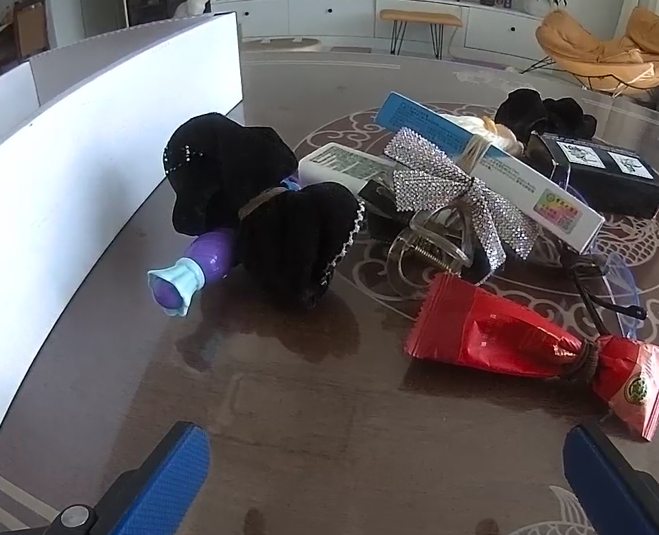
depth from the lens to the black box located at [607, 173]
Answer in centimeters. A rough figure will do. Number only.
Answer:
24
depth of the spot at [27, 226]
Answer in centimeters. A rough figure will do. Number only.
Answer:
17
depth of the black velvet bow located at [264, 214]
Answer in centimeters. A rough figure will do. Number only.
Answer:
18
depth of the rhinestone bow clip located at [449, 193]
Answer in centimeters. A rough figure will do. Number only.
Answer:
18
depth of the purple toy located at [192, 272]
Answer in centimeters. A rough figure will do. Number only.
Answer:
18
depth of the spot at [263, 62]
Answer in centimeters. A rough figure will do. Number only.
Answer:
55
